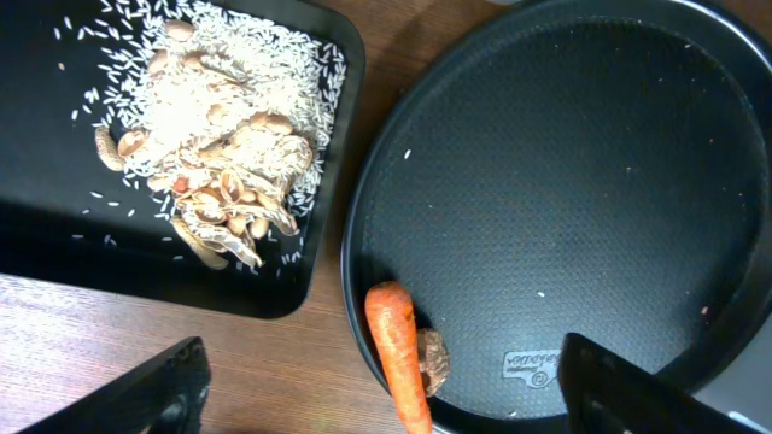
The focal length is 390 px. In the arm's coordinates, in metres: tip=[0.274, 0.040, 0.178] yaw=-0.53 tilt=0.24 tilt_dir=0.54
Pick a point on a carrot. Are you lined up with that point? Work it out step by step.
Carrot: pixel (387, 301)
Going straight down, the gripper lands at: (355, 206)
Offset right in the image: about 0.020 m
Offset up in the image: about -0.064 m
Image right, in the arm's axes = (cos(yaw), sin(yaw)) = (cos(-0.53), sin(-0.53)) = (0.863, -0.506)
Image up, in the arm's axes = (-sin(yaw), cos(yaw)) = (0.506, 0.863)
Move = offset right * image right + offset up * image up = 0.020 * (0.863, -0.506) + (-0.064) * (0.506, 0.863) = (-0.015, -0.065) m
Target = tip + move = (0.274, 0.040) + (-0.015, -0.065) = (0.259, -0.025) m
Distance to move = sqrt((-0.015)^2 + (-0.065)^2) = 0.067 m
Lined up (within 0.02 m)? 0.067 >= 0.02, so no
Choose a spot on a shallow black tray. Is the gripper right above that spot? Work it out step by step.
Shallow black tray: pixel (52, 169)
Going straight down, the gripper lands at: (355, 206)
Offset right in the image: about -0.190 m
Offset up in the image: about 0.024 m
Image right, in the arm's axes = (cos(yaw), sin(yaw)) = (cos(-0.53), sin(-0.53)) = (0.863, -0.506)
Image up, in the arm's axes = (-sin(yaw), cos(yaw)) = (0.506, 0.863)
Move = offset right * image right + offset up * image up = -0.190 * (0.863, -0.506) + 0.024 * (0.506, 0.863) = (-0.152, 0.117) m
Target = tip + move = (0.274, 0.040) + (-0.152, 0.117) = (0.122, 0.157) m
Distance to move = sqrt((-0.152)^2 + 0.117^2) = 0.192 m
Lined up (within 0.02 m)? 0.192 >= 0.02, so no
